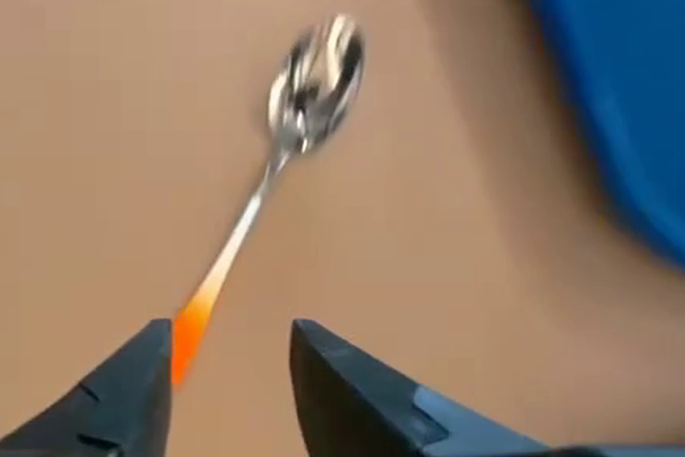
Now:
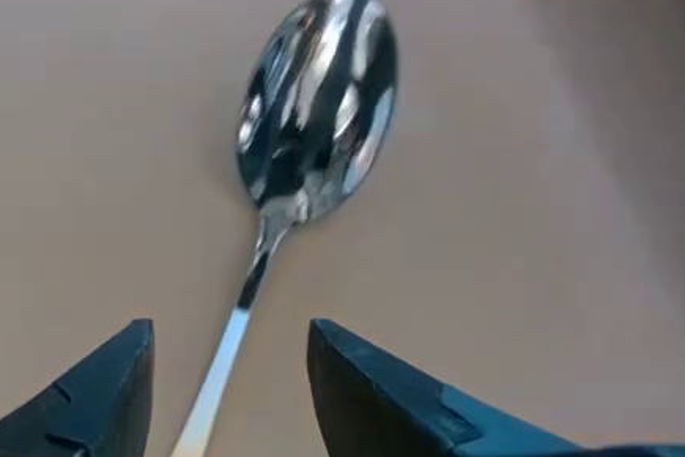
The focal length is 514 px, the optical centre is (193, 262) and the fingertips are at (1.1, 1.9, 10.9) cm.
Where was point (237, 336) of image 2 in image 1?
[250, 215]
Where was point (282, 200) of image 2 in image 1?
[289, 135]
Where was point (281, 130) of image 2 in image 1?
[296, 89]
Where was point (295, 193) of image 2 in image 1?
[298, 130]
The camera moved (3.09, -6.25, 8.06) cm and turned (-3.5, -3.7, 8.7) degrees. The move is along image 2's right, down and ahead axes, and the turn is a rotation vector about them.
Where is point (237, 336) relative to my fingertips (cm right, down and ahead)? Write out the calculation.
Match in image 1: (250, 215)
Lens distortion: small
Without the rotation = (250, 215) rotated by (3.5, 3.7, -8.7) degrees = (274, 172)
Shift in y = 172 − 336 = -164 px
Pixels from centre = 172 − 262 = -90 px
Depth = (focal length × move down − pixels from centre × move ahead) ÷ shift = (514 × (-6.25) − (-90) × 8.06) ÷ (-164) = (-3212.5 − (-725.4)) ÷ (-164) = -2487.1 ÷ (-164) = 15.2 cm
Right of the camera = (x − centre x) × depth ÷ focal length = (237 − 193) × 15.2 ÷ 514 = 1.3 cm
Down from the camera = (y − centre y) × depth ÷ focal length = (336 − 262) × 15.2 ÷ 514 = 2.2 cm
Offset = (right, down, depth) − fingertips = (1.3, 2.2, 15.2) − (1.1, 1.9, 10.9) = (0.2, 0.3, 4.3) cm
Between the fingers? no
